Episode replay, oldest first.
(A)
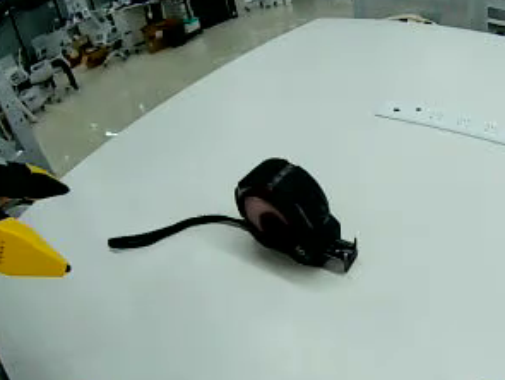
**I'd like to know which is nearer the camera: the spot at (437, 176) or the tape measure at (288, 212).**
the tape measure at (288, 212)

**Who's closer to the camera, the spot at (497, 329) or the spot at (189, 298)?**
The spot at (497, 329), it seems.

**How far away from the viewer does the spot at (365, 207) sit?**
Maybe 14.4 inches.

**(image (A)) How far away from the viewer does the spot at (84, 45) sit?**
Roughly 191.7 inches.

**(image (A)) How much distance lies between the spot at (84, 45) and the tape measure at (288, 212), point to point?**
Around 226.7 inches, point to point.

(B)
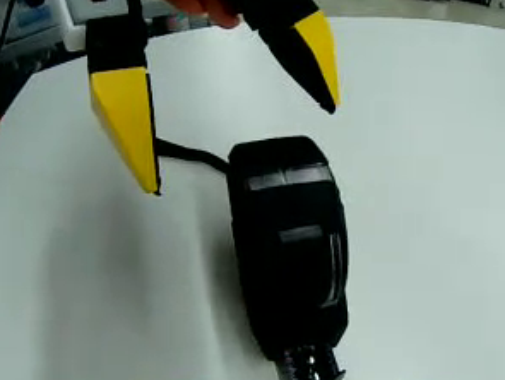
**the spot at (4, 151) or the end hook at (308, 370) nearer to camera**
The end hook at (308, 370) is closest.

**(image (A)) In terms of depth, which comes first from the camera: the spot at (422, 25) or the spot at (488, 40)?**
The spot at (488, 40) is the nearer one.

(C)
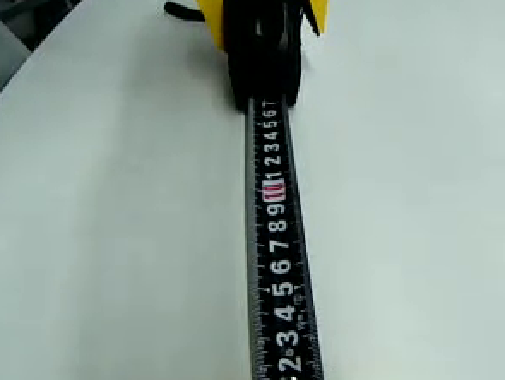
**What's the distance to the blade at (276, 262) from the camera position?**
It's roughly 5.6 inches from the lens.

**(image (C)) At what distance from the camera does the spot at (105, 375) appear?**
5.2 inches, roughly.

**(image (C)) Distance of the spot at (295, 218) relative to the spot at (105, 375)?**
roughly 4.3 inches

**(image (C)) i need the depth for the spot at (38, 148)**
Maybe 9.7 inches.

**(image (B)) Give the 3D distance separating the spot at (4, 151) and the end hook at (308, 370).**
Somewhere around 15.0 inches.

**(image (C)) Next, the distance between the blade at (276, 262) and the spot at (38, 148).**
About 8.4 inches apart.

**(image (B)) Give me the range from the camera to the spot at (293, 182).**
The spot at (293, 182) sits about 5.4 inches away.

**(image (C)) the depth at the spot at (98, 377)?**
The camera is 5.2 inches from the spot at (98, 377).

